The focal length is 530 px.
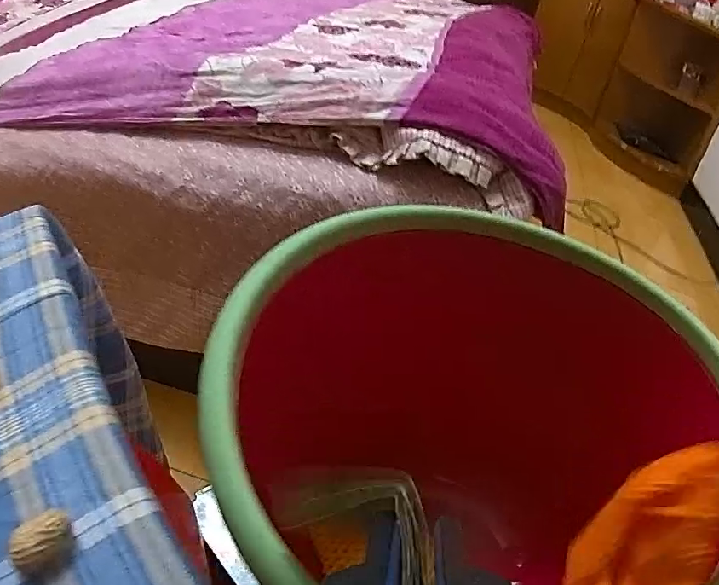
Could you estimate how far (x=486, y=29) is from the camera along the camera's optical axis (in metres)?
1.123

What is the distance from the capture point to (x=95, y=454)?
18.5cm

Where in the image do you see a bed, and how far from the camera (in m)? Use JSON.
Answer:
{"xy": [181, 112], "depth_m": 0.634}

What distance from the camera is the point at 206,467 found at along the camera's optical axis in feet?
0.545

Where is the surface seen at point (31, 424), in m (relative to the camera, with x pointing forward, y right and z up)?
(0.191, -0.145, -0.048)

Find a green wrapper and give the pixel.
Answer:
[406,504]

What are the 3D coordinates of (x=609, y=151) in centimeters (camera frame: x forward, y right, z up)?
(214.9, 110.4, 69.0)

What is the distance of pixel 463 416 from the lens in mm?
349

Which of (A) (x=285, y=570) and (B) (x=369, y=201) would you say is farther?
(B) (x=369, y=201)

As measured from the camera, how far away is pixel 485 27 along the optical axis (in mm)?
1138

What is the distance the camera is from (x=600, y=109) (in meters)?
2.282

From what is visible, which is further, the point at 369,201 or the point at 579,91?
the point at 579,91

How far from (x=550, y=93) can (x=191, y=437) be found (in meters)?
2.486

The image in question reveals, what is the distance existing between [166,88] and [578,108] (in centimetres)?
234.9

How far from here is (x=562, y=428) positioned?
31.4cm

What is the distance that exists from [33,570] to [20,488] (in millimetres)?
40

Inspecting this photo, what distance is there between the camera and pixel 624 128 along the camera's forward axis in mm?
2227

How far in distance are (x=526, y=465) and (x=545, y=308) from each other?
12.0 centimetres

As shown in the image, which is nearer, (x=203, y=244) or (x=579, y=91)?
(x=203, y=244)
